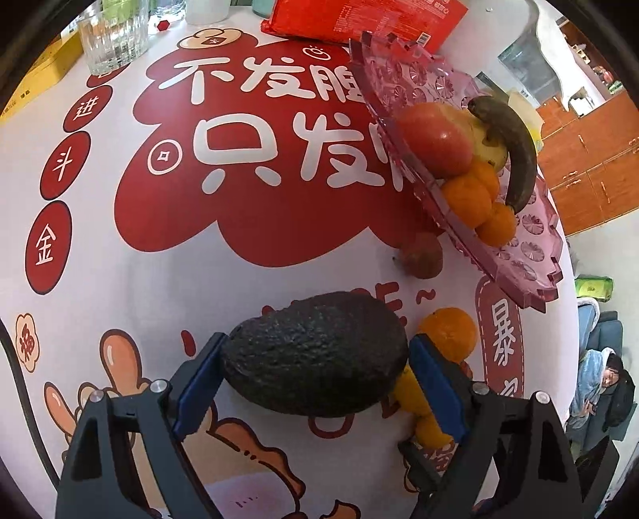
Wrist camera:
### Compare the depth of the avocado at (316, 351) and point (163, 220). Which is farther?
point (163, 220)

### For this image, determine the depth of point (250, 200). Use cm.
approximately 13.8 centimetres

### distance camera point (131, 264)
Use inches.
approximately 4.2 inches

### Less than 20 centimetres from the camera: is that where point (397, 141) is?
yes

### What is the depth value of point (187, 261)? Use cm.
approximately 11.9 centimetres

